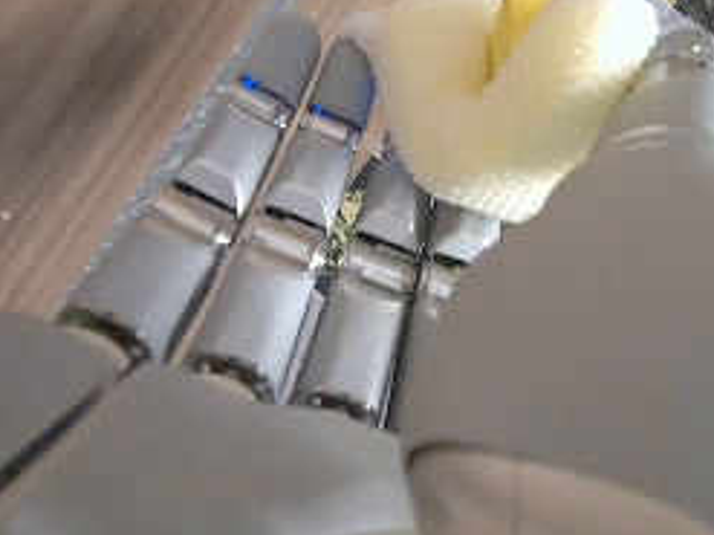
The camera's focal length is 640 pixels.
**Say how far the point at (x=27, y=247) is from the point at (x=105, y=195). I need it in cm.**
Just about 3.1 cm.

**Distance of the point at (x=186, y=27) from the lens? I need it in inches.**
8.7 in from the camera.

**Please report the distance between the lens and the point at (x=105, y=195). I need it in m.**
Its depth is about 0.247 m.

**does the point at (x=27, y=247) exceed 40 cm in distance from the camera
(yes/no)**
no

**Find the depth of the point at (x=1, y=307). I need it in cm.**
It's about 24.0 cm away.

